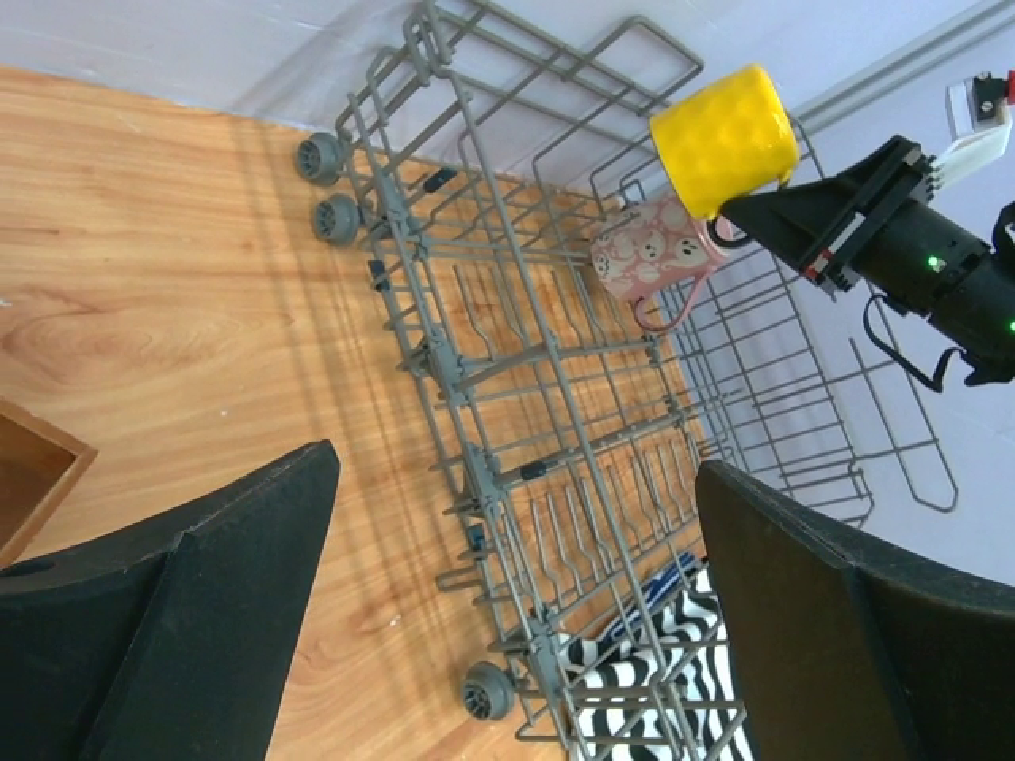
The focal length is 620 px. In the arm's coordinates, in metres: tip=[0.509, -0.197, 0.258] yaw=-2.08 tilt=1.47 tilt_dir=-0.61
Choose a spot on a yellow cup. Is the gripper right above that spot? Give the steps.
Yellow cup: at (723, 141)
Where the gripper would land: (166, 604)
Gap right in the picture: about 0.198 m
Gap up in the picture: about 0.316 m
Picture right, in the arm's axes = (cos(yaw), sin(yaw)) = (cos(-2.08), sin(-2.08)) = (-0.487, -0.873)
Picture up, in the arm's axes = (-sin(yaw), cos(yaw)) = (0.873, -0.487)
Move = gap right * picture right + gap up * picture up = 0.198 * (-0.487, -0.873) + 0.316 * (0.873, -0.487) = (0.179, -0.327) m
Goal = tip + move = (0.509, -0.197) + (0.179, -0.327) = (0.688, -0.524) m
Length of the move = sqrt(0.179^2 + (-0.327)^2) = 0.373 m
Lined up (within 0.02 m)? 0.373 >= 0.02, so no
